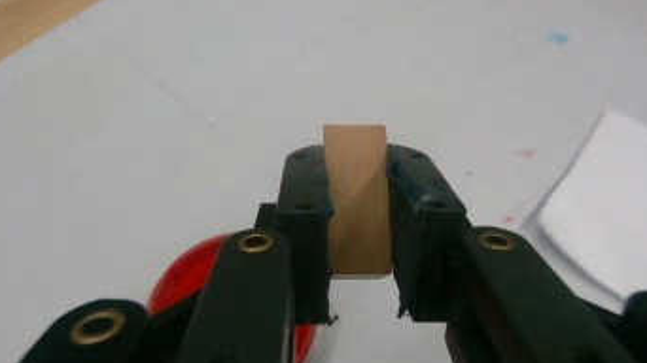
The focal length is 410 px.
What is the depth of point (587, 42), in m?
0.260
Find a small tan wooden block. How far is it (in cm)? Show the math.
Location: (358, 229)
Endpoints: (354, 126), (361, 275)
Span in pixels = √((361 − 354)² + (275 − 126)²) = 149 px
Real span ≈ 3.8 cm
Distance from the camera = focal length × real span ÷ span in pixels = 410 × 3.8 ÷ 149 = 10.5 cm
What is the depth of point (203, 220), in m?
0.217
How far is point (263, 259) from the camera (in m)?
0.073
